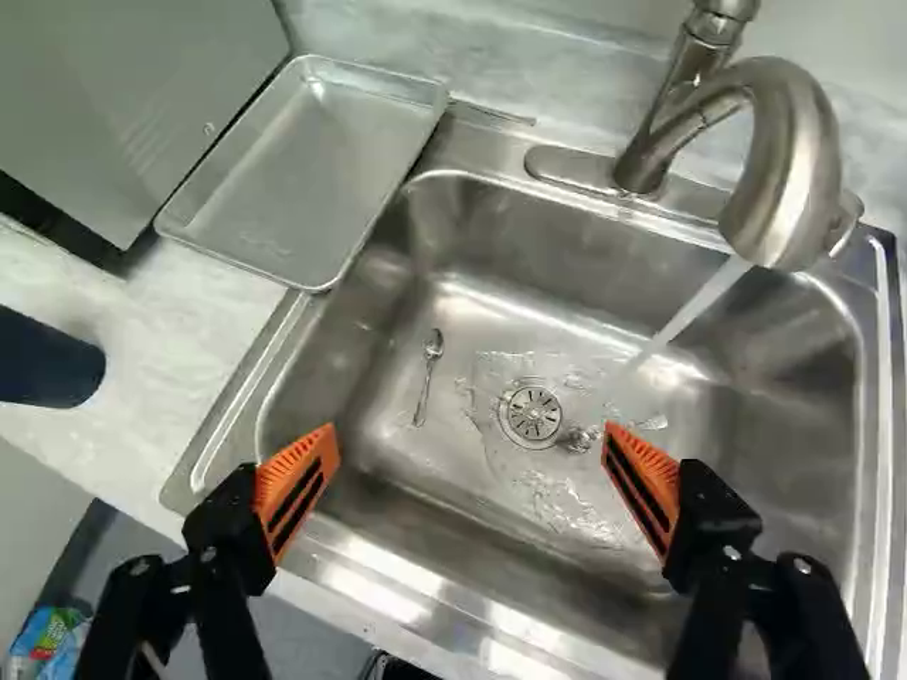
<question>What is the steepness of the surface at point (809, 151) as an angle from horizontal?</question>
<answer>23 degrees</answer>
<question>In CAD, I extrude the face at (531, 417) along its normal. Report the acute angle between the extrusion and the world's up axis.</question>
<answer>2 degrees</answer>
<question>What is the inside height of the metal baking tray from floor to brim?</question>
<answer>2.1 centimetres</answer>
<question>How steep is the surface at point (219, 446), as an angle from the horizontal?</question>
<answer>0 degrees</answer>
